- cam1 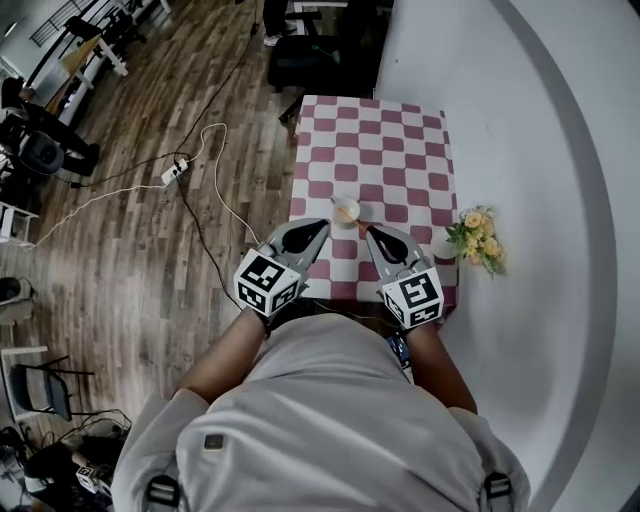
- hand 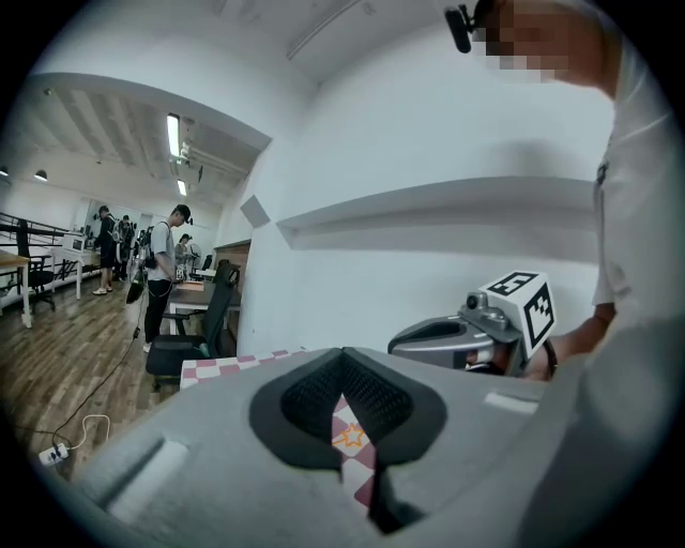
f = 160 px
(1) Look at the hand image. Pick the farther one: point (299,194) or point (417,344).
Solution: Point (299,194)
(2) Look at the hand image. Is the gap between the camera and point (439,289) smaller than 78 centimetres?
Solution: Yes
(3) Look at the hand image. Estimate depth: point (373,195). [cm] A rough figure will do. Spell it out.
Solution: Fifty centimetres
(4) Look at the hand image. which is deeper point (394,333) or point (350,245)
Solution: Point (350,245)
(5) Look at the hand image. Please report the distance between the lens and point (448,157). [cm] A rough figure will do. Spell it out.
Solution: Thirty-four centimetres
